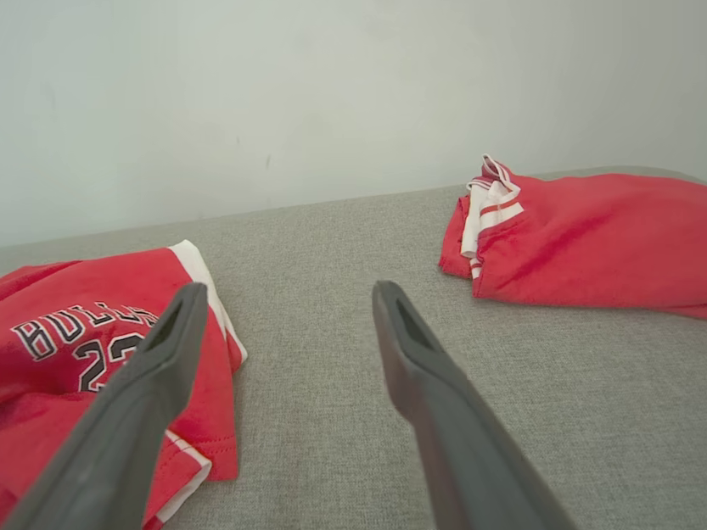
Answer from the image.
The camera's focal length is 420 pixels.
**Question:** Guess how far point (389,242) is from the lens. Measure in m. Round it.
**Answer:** 0.32 m, roughly.

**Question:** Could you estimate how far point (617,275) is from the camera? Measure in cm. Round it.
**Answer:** Point (617,275) sits about 24 cm away.

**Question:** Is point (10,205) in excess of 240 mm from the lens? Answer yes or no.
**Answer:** Yes

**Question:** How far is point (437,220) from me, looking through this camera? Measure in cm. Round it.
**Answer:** 34 cm, roughly.

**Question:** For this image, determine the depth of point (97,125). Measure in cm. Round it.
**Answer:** Somewhere near 49 cm.

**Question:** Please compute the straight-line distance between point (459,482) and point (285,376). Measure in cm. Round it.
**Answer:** Somewhere around 17 cm.

